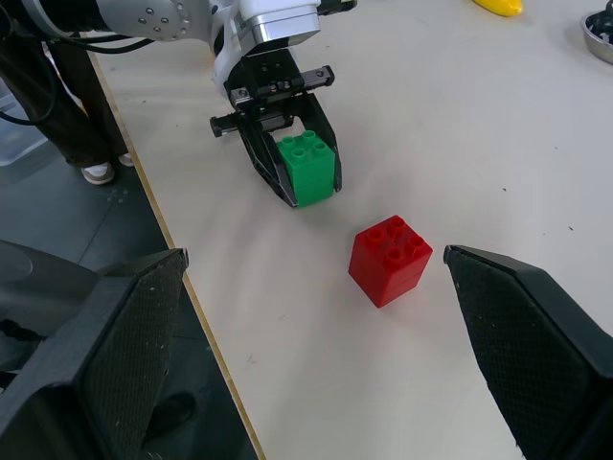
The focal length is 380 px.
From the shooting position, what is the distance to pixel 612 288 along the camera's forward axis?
23.9cm

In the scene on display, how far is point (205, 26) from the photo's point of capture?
29.1 centimetres

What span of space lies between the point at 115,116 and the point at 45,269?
0.20 m

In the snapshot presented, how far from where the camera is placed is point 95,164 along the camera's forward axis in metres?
1.30

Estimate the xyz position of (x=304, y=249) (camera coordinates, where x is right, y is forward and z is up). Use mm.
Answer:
(3, 252, -16)

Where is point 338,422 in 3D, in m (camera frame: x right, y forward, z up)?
(0.019, 0.185, -0.096)

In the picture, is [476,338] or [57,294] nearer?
[476,338]

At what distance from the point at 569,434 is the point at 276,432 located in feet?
0.49

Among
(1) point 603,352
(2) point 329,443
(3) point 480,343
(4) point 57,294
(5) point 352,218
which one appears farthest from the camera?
(4) point 57,294

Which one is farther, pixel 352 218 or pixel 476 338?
pixel 352 218

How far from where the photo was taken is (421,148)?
12.80 inches

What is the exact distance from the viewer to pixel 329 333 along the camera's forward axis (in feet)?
0.70

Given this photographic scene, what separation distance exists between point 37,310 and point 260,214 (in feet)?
0.95

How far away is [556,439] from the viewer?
2.47 inches

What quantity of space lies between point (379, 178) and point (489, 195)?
84mm

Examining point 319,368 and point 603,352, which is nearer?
point 603,352

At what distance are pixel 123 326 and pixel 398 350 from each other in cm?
17.5

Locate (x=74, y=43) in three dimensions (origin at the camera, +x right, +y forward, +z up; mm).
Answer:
(-181, 306, 146)

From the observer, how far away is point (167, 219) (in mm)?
264

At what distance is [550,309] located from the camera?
0.07 meters

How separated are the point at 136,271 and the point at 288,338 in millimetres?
148

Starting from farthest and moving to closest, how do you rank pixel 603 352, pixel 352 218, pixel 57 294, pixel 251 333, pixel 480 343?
pixel 57 294 → pixel 352 218 → pixel 251 333 → pixel 480 343 → pixel 603 352

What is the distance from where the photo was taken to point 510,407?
74mm
